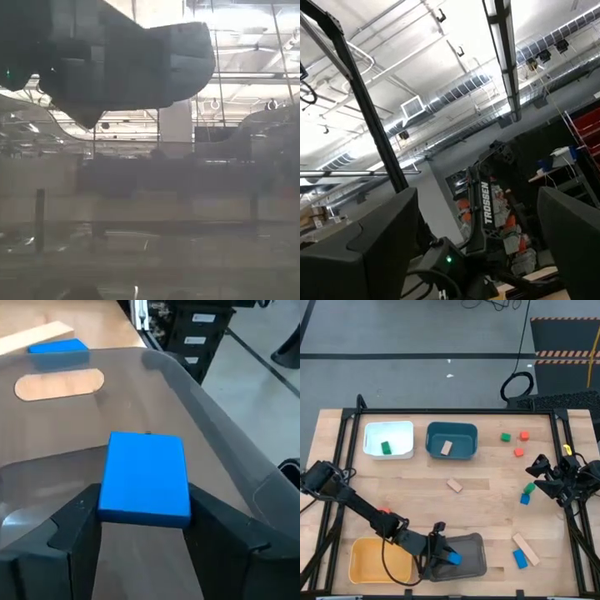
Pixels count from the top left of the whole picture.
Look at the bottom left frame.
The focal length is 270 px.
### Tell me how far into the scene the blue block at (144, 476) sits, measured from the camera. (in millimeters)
approximately 97 mm

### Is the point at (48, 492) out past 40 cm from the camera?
no

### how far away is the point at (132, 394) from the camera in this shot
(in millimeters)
approximately 197 mm

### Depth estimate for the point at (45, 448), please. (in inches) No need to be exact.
approximately 8 in

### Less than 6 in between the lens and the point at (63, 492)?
no

